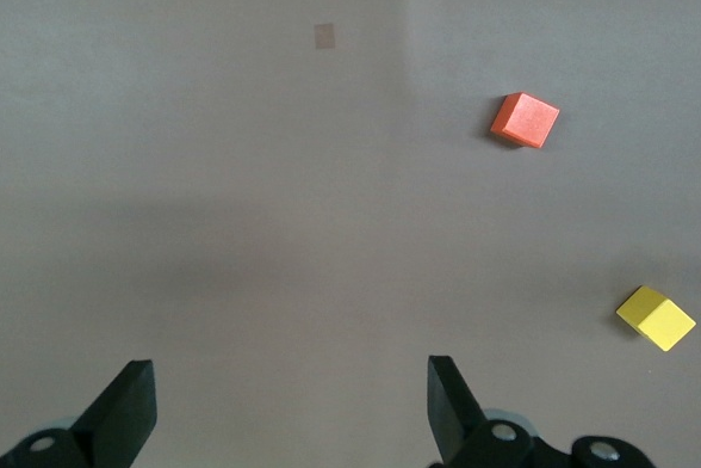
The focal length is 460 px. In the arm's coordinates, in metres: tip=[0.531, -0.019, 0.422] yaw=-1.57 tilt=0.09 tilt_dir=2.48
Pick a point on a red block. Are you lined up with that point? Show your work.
Red block: pixel (525, 119)
Where the gripper would land: (333, 187)
Gap right in the picture ≈ 0.219 m
Gap up in the picture ≈ 0.081 m
Picture right, in the arm's axes = (cos(yaw), sin(yaw)) = (cos(-1.57), sin(-1.57)) = (0.001, -1.000)
Picture up, in the arm's axes = (-sin(yaw), cos(yaw)) = (1.000, 0.001)
Move = gap right × picture right + gap up × picture up = 0.219 × (0.001, -1.000) + 0.081 × (1.000, 0.001) = (0.081, -0.219) m
Goal = tip + move = (0.531, -0.019) + (0.081, -0.219) = (0.612, -0.238) m
Length of the move = √(0.081² + (-0.219)²) = 0.233 m
Lined up (within 0.02 m)? 0.233 ≥ 0.02, so no
